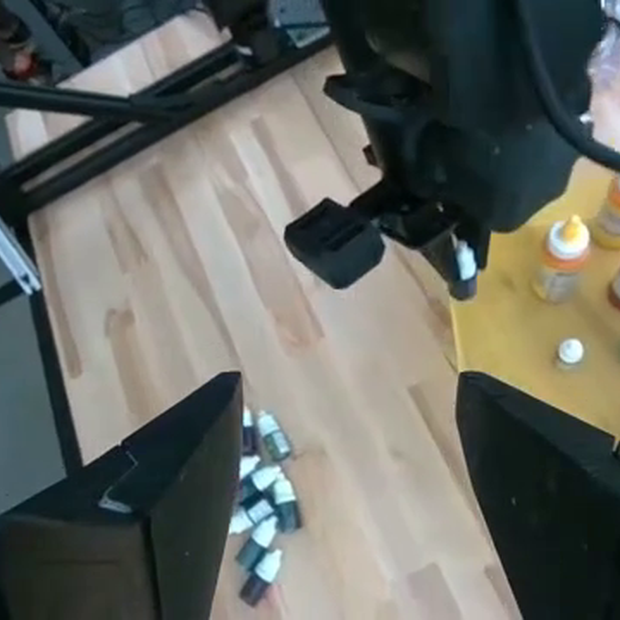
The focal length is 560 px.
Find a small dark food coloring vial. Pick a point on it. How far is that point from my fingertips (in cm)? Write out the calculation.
Where the fingertips would meet: pixel (362, 400), depth ≈ 10.9 cm
Small dark food coloring vial: pixel (255, 545), depth ≈ 46.7 cm
Ahead = object depth - fingertip depth = 46.7 - 10.9 = 35.8 cm
Right of the fingertips ≈ -5.4 cm
Down from the fingertips ≈ 18.3 cm
Total distance = sqrt(ahead^2 + right^2 + down^2) = sqrt(35.8^2 + (-5.4)^2 + 18.3^2) = 40.6 cm
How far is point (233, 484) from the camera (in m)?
0.094
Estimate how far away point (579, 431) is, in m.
0.080
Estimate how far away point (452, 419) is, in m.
0.479
